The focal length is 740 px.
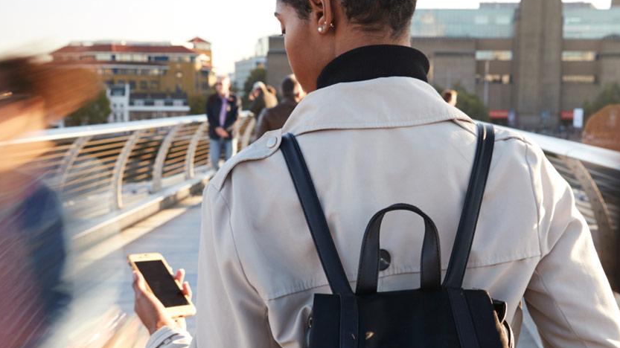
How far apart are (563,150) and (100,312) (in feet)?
8.30

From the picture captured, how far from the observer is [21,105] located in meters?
2.26

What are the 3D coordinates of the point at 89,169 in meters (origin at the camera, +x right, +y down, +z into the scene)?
(-0.80, -0.01, 2.75)

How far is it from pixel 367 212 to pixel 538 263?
12.1 inches

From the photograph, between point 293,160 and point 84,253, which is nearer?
point 293,160

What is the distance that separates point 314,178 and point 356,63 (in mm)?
207

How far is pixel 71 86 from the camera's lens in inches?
96.2

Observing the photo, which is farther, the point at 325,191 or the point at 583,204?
the point at 583,204

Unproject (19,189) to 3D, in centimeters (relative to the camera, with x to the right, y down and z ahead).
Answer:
(-81, 5, 212)

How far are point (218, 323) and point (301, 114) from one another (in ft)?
1.11

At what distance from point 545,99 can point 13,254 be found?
262 feet

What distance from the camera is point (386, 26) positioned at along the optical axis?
116cm

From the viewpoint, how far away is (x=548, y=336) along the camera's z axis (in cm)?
117

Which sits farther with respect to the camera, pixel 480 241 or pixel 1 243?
pixel 1 243

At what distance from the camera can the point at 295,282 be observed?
3.43 ft

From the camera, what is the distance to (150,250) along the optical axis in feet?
23.8

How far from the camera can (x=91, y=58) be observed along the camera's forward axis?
8.50 ft

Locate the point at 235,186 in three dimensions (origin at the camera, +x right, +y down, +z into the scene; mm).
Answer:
(-106, 19, 1067)

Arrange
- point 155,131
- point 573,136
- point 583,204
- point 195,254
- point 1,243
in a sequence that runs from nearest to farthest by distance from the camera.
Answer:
point 1,243 < point 583,204 < point 195,254 < point 155,131 < point 573,136

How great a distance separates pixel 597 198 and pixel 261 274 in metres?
2.58

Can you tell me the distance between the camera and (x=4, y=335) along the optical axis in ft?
6.55

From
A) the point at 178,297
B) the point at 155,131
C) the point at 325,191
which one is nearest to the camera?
the point at 325,191

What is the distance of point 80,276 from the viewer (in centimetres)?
219
